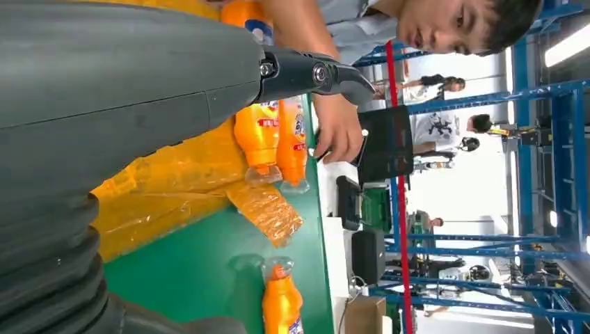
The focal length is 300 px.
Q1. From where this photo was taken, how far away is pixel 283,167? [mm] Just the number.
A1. 598

